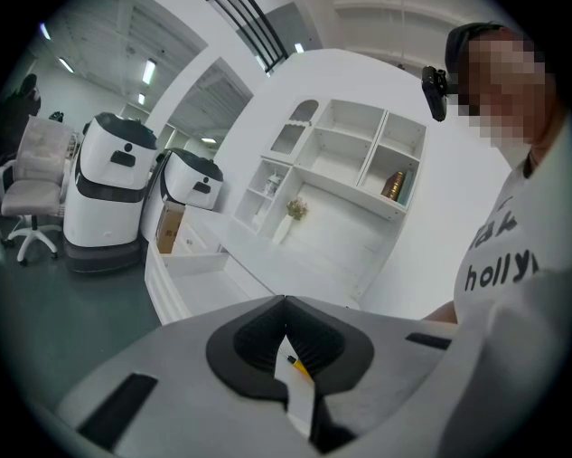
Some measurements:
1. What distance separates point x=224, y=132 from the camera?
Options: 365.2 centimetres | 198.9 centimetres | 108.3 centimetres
365.2 centimetres
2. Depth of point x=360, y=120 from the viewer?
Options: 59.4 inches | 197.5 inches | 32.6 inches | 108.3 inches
32.6 inches
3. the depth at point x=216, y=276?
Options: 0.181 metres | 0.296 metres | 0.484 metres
0.484 metres
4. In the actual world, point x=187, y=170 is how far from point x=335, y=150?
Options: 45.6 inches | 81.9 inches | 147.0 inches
45.6 inches
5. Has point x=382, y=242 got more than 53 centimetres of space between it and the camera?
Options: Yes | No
Yes
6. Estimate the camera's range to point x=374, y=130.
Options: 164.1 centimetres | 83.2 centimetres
83.2 centimetres
